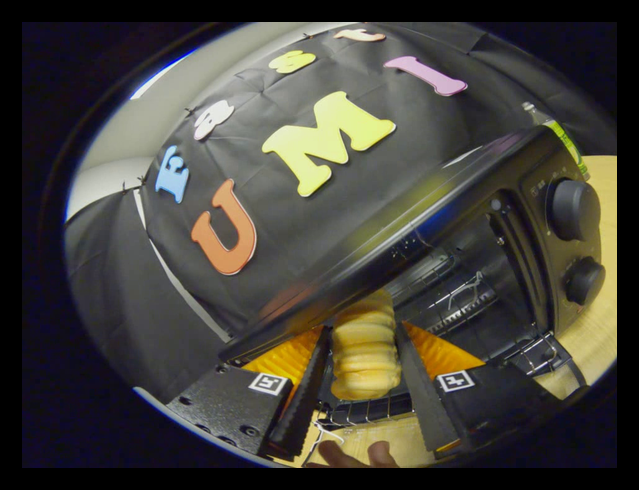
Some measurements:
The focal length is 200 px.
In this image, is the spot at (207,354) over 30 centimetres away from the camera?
yes

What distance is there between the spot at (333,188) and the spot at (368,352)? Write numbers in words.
forty-six centimetres

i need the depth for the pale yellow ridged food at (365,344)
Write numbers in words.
eleven centimetres

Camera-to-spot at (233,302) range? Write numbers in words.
sixty-eight centimetres

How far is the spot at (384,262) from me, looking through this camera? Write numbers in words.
seven centimetres

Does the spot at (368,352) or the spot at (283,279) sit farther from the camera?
the spot at (283,279)

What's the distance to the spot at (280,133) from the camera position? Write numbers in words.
fifty-seven centimetres

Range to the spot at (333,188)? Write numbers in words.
fifty centimetres

